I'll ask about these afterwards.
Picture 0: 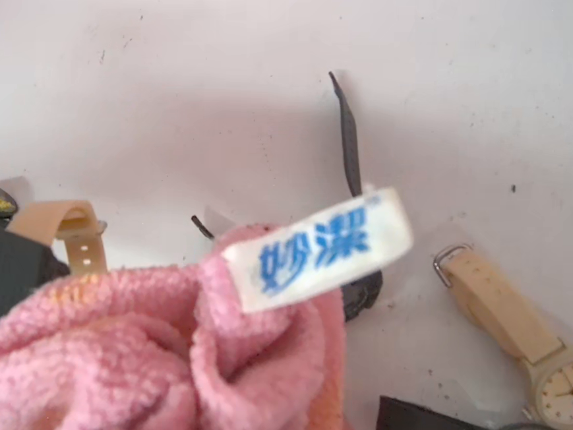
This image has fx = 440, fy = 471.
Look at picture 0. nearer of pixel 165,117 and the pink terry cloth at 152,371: The pink terry cloth at 152,371.
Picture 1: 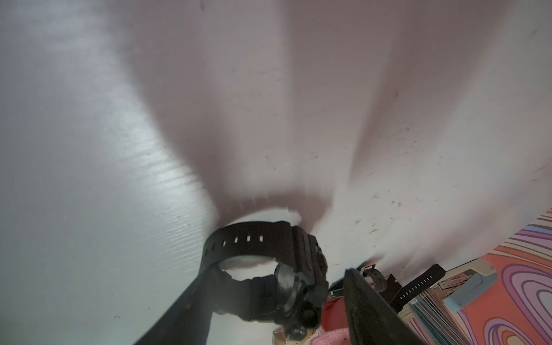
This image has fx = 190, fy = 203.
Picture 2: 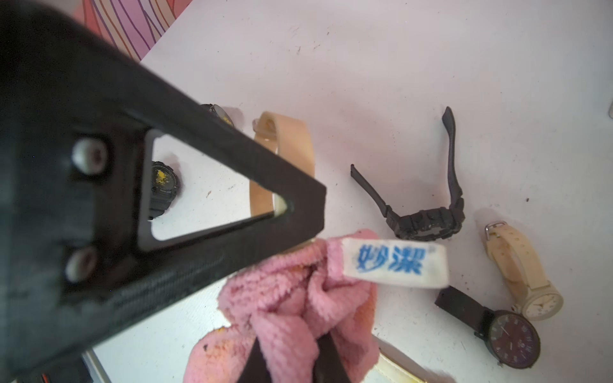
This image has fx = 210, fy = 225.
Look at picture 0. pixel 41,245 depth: 99mm.
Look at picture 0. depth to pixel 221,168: 316mm.
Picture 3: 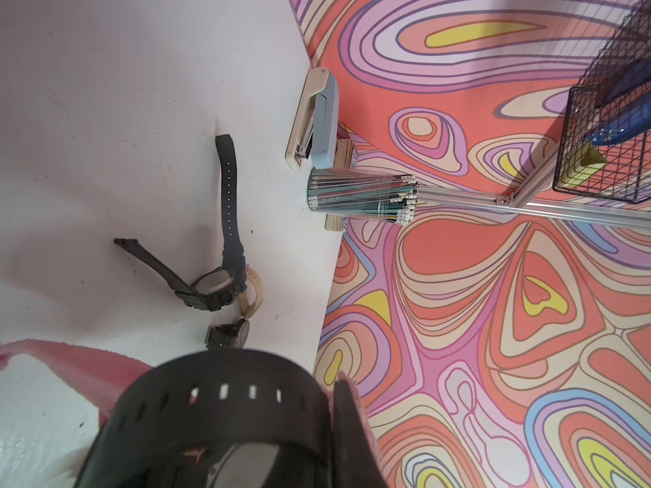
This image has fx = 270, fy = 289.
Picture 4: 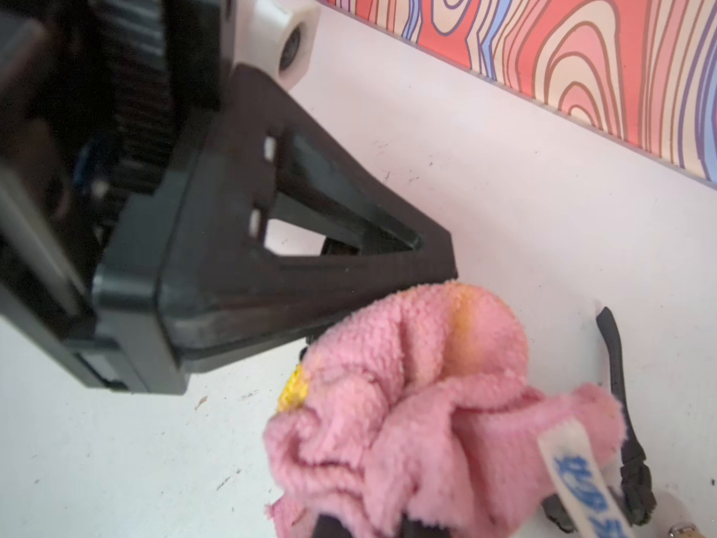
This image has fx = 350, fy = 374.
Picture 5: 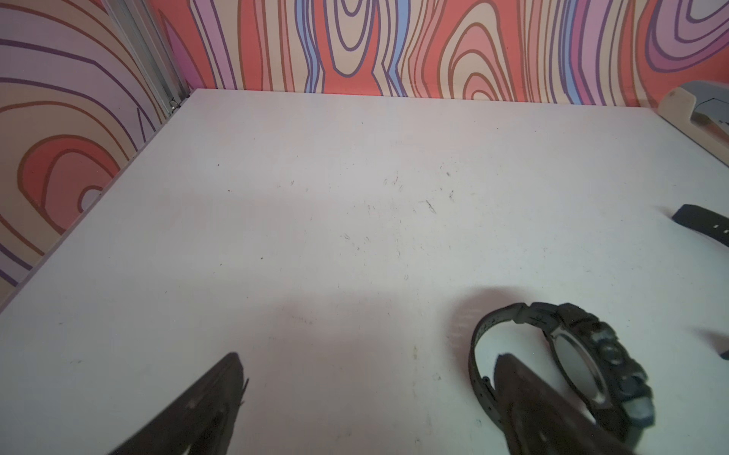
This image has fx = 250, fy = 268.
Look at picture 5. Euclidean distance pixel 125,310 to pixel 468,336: 233mm.
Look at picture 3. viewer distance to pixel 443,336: 727mm.
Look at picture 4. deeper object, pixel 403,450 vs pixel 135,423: Pixel 135,423.
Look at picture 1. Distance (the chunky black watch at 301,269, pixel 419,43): 116mm.
